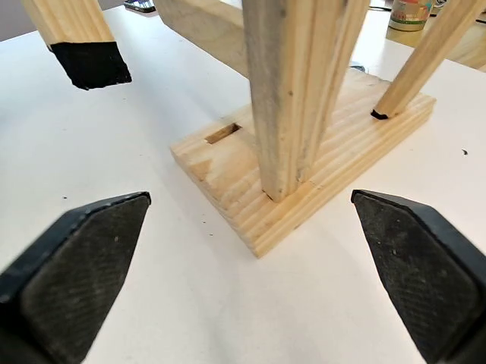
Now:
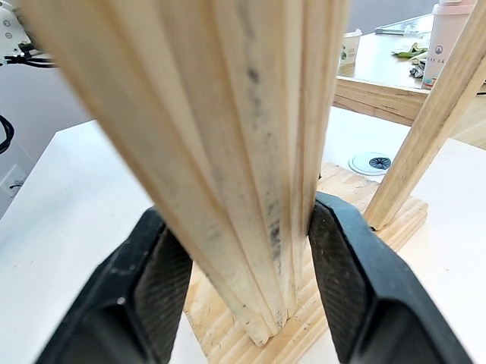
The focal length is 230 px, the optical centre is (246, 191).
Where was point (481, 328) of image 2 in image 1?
[440, 205]
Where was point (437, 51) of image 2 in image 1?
out of view
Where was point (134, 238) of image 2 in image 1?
on the gripper
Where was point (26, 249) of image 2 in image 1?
out of view
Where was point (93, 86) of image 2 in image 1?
moved
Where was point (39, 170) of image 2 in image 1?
out of view
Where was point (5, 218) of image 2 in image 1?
out of view
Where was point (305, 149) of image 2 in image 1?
moved
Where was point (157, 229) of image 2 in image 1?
on the gripper
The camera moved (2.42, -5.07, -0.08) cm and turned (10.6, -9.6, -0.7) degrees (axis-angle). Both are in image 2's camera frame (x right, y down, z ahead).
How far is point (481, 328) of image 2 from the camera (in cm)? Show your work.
Same point in image 1: (440, 205)
Lens distortion: too large to triangulate
Estimated depth ~ 15.7 cm
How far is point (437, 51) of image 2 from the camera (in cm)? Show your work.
Same point in image 1: out of view, so can't triangulate
Estimated depth ~ 37.3 cm
